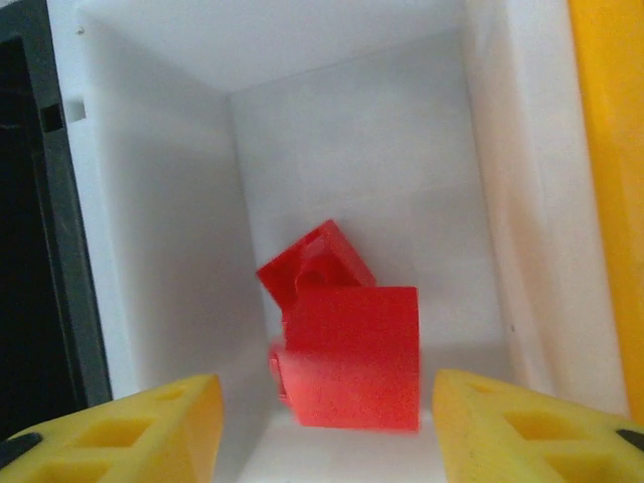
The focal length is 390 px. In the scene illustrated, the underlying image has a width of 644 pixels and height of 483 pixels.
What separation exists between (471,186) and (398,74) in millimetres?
52

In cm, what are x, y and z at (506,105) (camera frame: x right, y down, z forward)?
(4.1, -3.1, 8.8)

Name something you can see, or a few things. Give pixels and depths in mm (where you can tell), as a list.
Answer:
- white bin (151, 252): 114 mm
- blurred red block (352, 367)

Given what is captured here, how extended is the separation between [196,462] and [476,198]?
125 millimetres

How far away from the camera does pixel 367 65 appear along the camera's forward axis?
0.156m

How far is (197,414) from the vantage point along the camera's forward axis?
7.8 cm

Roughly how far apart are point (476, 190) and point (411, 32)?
0.062m

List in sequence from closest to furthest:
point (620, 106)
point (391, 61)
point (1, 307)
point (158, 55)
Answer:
point (620, 106) → point (158, 55) → point (391, 61) → point (1, 307)

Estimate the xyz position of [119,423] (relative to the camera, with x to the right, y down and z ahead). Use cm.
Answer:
(-3.7, 3.3, 7.1)

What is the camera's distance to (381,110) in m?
0.156

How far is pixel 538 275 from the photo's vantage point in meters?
0.084

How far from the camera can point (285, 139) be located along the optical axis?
0.549 ft

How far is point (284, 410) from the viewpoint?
171 millimetres

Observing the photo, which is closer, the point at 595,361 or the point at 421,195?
the point at 595,361

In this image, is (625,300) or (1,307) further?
(1,307)

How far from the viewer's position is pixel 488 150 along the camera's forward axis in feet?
0.417

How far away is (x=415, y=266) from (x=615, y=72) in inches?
3.85

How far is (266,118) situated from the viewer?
0.553ft
